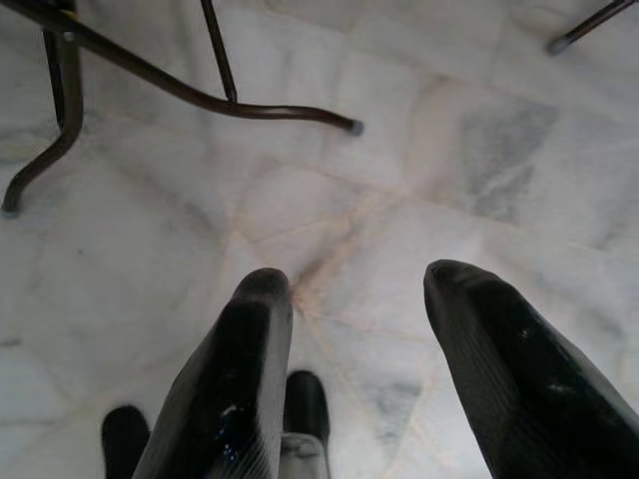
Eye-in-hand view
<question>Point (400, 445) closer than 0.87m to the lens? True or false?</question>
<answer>True.</answer>
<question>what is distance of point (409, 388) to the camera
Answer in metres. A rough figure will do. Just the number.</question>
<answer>0.63</answer>
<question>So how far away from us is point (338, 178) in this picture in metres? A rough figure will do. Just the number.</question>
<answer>0.71</answer>
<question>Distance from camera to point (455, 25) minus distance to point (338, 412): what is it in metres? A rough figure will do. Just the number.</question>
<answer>0.20</answer>
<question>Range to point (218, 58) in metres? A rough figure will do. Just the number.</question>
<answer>0.64</answer>
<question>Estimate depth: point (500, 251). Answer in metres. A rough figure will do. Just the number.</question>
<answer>0.68</answer>
